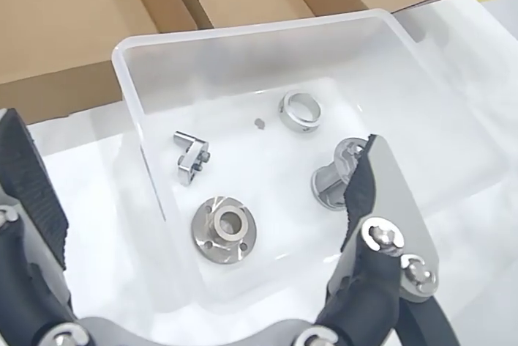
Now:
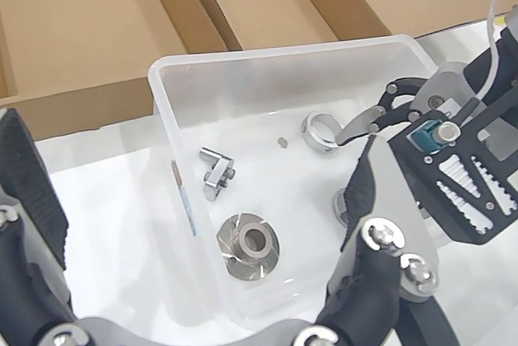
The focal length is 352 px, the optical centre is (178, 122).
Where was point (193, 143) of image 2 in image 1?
[166, 127]
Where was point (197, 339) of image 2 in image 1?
[174, 325]
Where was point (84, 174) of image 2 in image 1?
[53, 163]
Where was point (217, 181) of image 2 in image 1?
[191, 165]
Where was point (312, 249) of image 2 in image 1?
[289, 230]
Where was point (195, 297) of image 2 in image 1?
[171, 283]
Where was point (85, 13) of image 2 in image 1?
out of view
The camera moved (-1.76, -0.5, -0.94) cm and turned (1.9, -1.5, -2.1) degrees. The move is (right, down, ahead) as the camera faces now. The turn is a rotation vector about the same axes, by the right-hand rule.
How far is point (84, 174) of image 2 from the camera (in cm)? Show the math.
Same point in image 1: (53, 163)
Lens distortion: small
Corrected for the turn = (53, 163) rotated by (-1.9, 1.5, 2.1) degrees = (61, 170)
Parallax in x = 61 − 84 = -23 px
Pixels from centre = 61 − 178 = -117 px
Depth = (focal length × move right − pixels from centre × move ahead) / parallax = (352 × (-1.76) − (-117) × (-0.94)) / (-23) = (-619.52 − 109.98) / (-23) = -729.5 / (-23) = 31.7 cm
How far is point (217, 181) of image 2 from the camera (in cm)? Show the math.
Same point in image 1: (191, 165)
Lens distortion: small
Corrected for the turn = (191, 165) rotated by (-1.9, 1.5, 2.1) degrees = (199, 178)
Parallax in x = 199 − 217 = -18 px
Pixels from centre = 199 − 178 = 21 px
Depth = (focal length × move right − pixels from centre × move ahead) / parallax = (352 × (-1.76) − 21 × (-0.94)) / (-18) = (-619.52 − (-19.74)) / (-18) = -599.78 / (-18) = 33.3 cm
